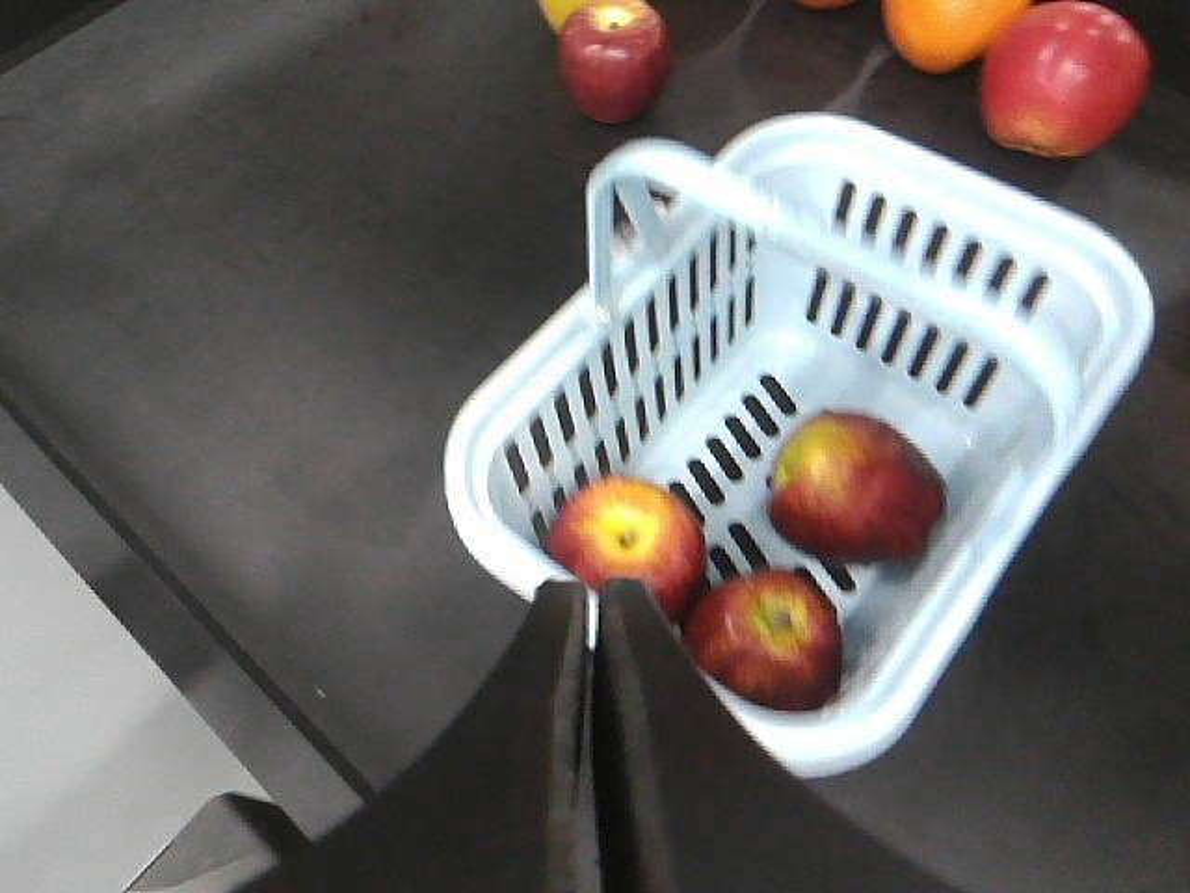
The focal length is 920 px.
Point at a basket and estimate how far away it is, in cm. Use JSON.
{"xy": [811, 283], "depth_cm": 51.5}
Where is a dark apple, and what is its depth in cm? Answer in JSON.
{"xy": [621, 529], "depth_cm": 42.2}
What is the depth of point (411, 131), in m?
0.678
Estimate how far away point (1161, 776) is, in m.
0.424
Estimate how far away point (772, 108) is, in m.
0.669
